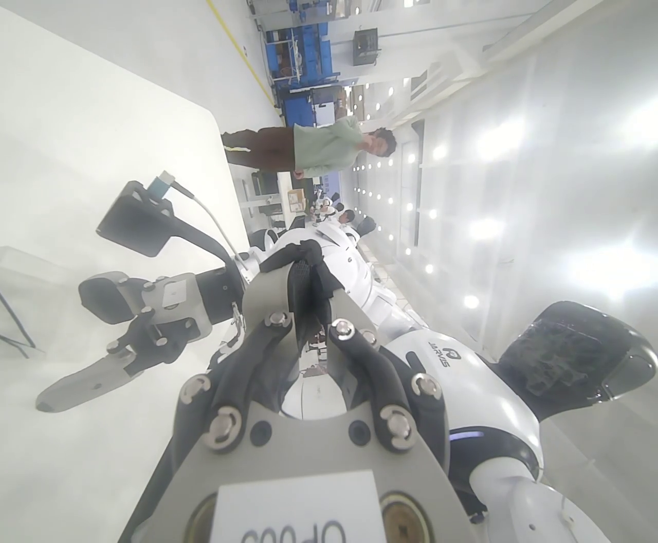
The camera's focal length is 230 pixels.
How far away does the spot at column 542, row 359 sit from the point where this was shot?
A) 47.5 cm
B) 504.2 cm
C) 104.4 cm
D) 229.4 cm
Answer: A
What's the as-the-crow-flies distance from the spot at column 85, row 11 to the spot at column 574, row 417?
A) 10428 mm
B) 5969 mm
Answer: B
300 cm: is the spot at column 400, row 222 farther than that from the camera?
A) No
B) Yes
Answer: B
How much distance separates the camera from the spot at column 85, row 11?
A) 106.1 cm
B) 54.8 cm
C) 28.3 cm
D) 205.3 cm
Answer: A
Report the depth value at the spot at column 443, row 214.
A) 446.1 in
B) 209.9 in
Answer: B
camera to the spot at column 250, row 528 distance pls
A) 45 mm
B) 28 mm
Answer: A
